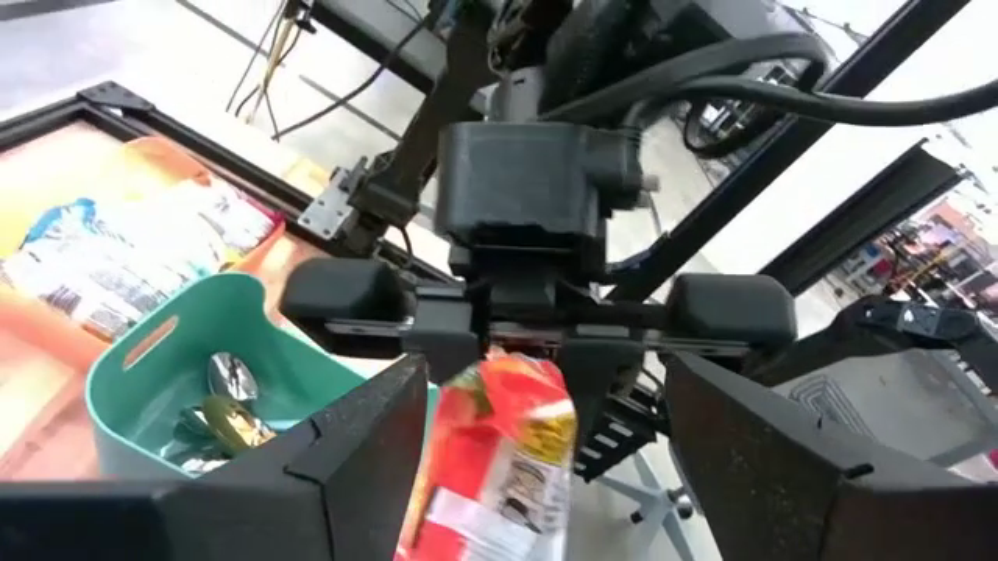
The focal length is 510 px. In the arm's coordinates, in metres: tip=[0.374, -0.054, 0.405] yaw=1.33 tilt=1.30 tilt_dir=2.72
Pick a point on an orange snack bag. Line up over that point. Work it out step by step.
Orange snack bag: at (504, 412)
Where the gripper would land: (494, 426)
Offset right in the picture: about 0.002 m
Offset up in the picture: about 0.004 m
Picture right, in the arm's axes = (cos(yaw), sin(yaw)) = (cos(1.33), sin(1.33)) = (0.238, 0.971)
Picture up, in the arm's axes = (-sin(yaw), cos(yaw)) = (-0.971, 0.238)
Move = offset right * picture right + offset up * picture up = 0.002 * (0.238, 0.971) + 0.004 * (-0.971, 0.238) = (-0.003, 0.003) m
Goal = tip + move = (0.374, -0.054) + (-0.003, 0.003) = (0.371, -0.051) m
Length of the move = sqrt((-0.003)^2 + 0.003^2) = 0.004 m
Lined up before the move (within 0.02 m)? 0.004 < 0.02, so yes
